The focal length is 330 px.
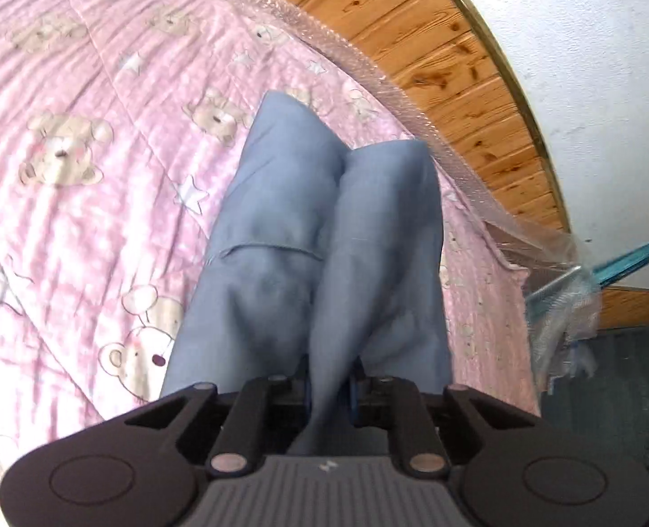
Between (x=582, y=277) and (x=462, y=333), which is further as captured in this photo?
(x=582, y=277)

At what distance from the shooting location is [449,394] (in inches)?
3.37

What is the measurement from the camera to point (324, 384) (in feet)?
0.396

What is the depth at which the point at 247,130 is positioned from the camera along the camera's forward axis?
0.249 metres

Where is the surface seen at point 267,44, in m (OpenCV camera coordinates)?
(-0.064, -0.246, 0.312)

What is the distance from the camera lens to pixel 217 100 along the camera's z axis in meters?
0.236

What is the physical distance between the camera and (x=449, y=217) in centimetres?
54.6

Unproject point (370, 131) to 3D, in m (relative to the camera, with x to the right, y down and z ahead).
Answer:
(0.061, -0.178, 0.423)

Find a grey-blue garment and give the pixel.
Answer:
[327,233]

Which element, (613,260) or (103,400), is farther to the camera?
(613,260)

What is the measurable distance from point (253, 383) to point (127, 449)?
0.147 feet

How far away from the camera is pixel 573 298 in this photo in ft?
2.868

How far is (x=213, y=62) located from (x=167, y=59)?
4.7 centimetres

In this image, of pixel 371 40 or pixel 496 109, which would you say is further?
pixel 496 109

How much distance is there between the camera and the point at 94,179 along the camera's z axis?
0.146 m

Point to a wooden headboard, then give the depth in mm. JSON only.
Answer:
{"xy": [474, 117], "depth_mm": 484}

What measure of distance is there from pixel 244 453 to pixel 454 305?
0.434 meters

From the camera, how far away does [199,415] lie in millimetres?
74

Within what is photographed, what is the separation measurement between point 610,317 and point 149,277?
2.107 m

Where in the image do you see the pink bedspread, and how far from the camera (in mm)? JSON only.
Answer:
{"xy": [72, 198], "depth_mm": 134}
